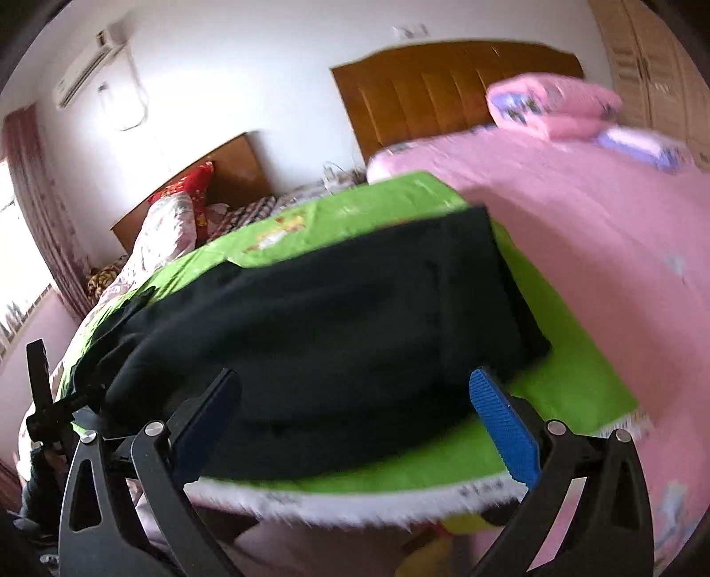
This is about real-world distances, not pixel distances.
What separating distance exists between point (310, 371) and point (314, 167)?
1614 mm

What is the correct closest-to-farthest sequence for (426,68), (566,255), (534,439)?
(534,439)
(566,255)
(426,68)

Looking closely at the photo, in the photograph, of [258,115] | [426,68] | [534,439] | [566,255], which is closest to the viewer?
[534,439]

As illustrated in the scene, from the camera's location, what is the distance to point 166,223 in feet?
3.988

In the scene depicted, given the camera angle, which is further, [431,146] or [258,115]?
[258,115]

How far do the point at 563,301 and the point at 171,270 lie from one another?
74.7cm

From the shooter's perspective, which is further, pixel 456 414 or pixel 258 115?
pixel 258 115

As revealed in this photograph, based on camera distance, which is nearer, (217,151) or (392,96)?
(392,96)

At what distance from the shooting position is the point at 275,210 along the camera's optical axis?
54.32 inches

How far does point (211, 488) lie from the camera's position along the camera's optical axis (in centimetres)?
13.8

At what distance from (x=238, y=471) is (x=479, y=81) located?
1.777 meters

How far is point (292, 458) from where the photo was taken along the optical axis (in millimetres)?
148

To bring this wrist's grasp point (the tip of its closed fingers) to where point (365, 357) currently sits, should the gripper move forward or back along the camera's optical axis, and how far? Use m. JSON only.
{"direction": "forward", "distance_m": 0.048}

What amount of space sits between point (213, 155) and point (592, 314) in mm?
1894

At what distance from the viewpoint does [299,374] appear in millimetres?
185

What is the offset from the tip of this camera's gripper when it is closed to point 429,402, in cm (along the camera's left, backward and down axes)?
(-4.1, -2.0, 2.7)

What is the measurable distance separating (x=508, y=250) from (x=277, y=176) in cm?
164.0

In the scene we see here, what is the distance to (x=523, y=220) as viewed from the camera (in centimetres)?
42.6

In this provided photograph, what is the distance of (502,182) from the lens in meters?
0.581

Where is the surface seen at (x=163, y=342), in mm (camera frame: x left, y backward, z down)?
(207, -238, 51)

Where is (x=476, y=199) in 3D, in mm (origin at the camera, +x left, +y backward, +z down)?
(-268, -549, -214)

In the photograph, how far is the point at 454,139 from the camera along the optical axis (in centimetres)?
109.1

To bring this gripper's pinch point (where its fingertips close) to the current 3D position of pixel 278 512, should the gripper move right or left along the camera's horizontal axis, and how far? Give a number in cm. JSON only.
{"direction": "left", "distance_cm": 4.9}

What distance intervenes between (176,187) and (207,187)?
217mm

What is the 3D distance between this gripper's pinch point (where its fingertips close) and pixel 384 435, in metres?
0.050

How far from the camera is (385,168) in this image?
98.9 cm

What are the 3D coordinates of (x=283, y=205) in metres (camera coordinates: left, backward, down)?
(0.394, -1.392, -0.479)
